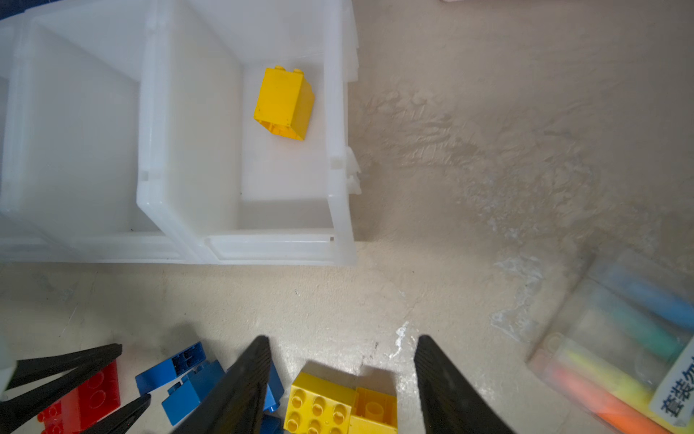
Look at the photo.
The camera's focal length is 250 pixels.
If each object's y is its pixel distance from the top edge of the image, which is nearer zero, the yellow lego at (285, 100) or the blue lego at (172, 368)?
Answer:
the yellow lego
Suppose a fan blew on the blue lego at (172, 368) from the side that faces the centre of the picture. Which way would it get pushed, right or left?
Answer:
left
After rotating the image 360 degrees, does the blue lego at (172, 368) appear to the left of the yellow lego at (285, 100)?
Answer:
yes
